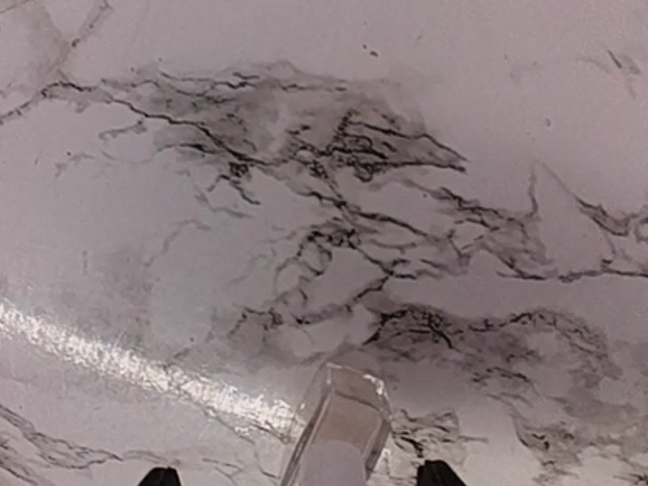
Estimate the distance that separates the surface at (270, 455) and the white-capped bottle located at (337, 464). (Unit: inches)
2.3 in.
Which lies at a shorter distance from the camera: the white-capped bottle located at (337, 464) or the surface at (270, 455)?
The white-capped bottle located at (337, 464).
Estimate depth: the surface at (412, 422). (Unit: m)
0.163 m.
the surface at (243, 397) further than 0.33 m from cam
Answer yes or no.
No.
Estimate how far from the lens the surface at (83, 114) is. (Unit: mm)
155 mm.
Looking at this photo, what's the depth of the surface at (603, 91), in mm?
153 mm.
